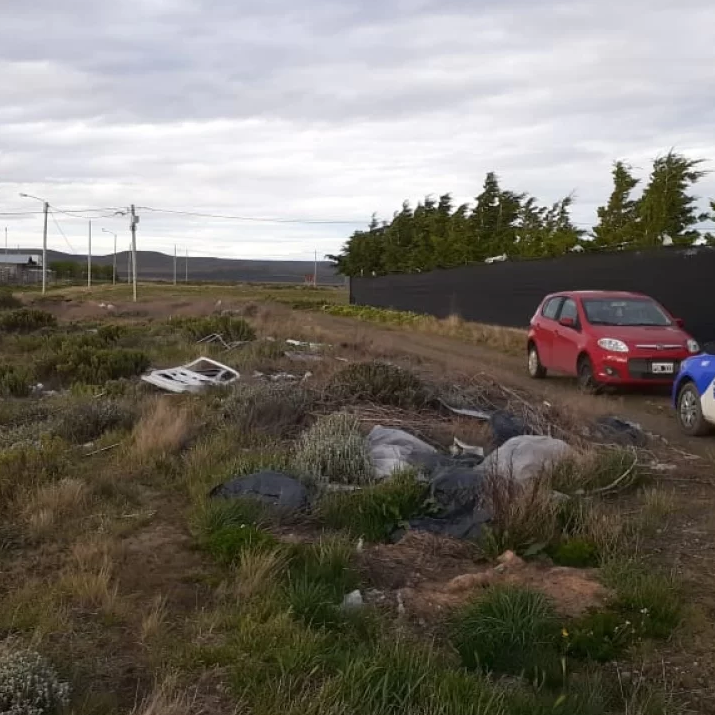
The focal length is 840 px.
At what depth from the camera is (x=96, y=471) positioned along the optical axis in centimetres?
692

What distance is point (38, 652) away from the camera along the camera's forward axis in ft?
11.4

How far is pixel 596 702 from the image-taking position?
134 inches

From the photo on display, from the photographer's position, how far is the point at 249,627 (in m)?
3.86

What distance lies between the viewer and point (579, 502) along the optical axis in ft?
19.2

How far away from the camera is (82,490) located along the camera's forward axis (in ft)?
19.8

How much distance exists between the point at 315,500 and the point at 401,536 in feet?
2.55

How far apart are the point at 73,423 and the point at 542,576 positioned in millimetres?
5474

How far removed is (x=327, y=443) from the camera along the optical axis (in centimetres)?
692

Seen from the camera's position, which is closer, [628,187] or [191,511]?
[191,511]

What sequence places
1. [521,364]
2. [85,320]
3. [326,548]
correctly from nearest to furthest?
[326,548]
[521,364]
[85,320]

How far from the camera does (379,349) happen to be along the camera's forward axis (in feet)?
59.3

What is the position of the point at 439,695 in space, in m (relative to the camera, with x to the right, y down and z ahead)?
(0.31, 1.29, 3.21)

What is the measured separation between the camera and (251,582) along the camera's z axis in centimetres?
440

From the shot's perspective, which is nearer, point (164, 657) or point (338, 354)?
point (164, 657)

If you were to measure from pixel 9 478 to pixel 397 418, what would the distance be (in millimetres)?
3862

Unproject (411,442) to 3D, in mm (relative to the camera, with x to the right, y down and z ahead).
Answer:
(484, 761, 7566)

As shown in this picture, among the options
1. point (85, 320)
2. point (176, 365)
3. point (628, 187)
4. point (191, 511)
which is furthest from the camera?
point (85, 320)

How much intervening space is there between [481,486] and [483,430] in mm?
2563

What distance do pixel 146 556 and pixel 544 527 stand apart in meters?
2.49

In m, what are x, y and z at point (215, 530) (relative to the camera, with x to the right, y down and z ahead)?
(-0.89, 1.09, 5.30)

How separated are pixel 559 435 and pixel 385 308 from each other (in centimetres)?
3149

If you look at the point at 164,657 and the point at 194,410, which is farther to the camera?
the point at 194,410
